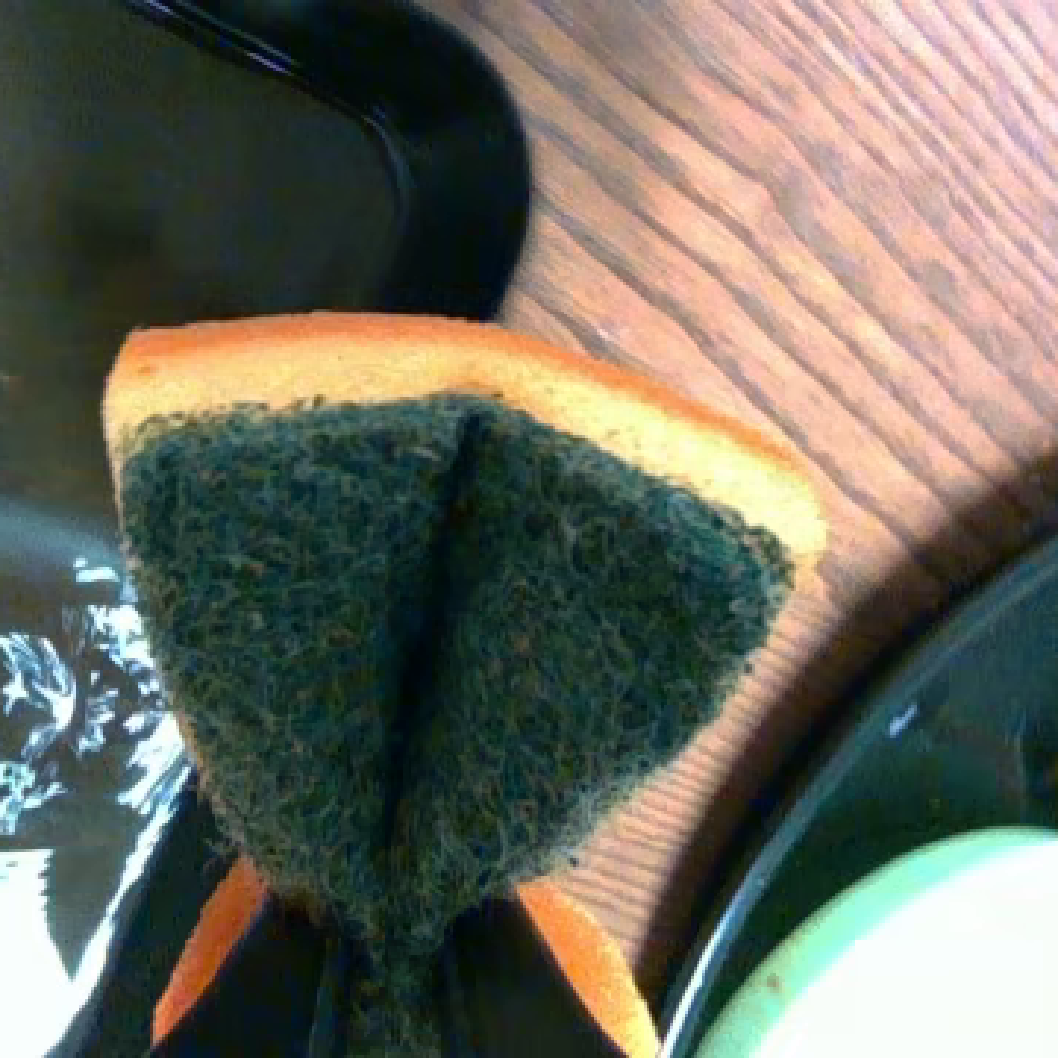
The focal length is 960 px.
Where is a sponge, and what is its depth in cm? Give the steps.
Position in the image: (465, 545)
Edges: (124, 351), (627, 794)
Apparent size = sqrt((627 - 124)^2 + (794 - 351)^2) = 670 px
Physical size ≈ 4.9 cm
Distance from the camera = focal length * physical size / apparent size = 960 * 4.9 / 670 = 7.0 cm
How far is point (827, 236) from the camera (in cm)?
20.6
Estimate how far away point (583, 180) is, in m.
0.186
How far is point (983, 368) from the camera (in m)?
0.230
